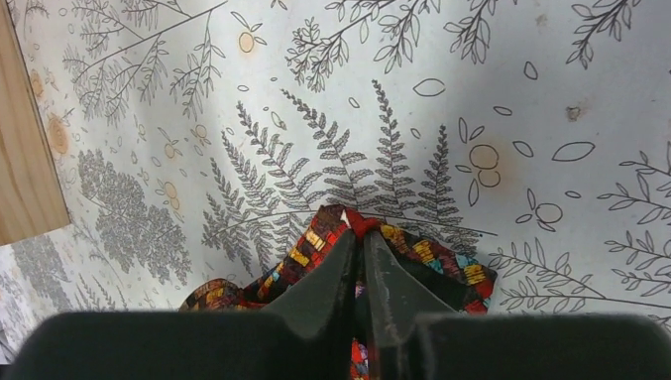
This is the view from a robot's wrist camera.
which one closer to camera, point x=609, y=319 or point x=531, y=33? Point x=609, y=319.
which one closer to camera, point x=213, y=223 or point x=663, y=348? Point x=663, y=348.
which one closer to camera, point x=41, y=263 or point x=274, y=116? Point x=274, y=116.
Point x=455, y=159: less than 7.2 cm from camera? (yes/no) No.
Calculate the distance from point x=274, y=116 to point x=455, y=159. 7.9 cm.
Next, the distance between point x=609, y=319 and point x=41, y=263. 52.5 cm.
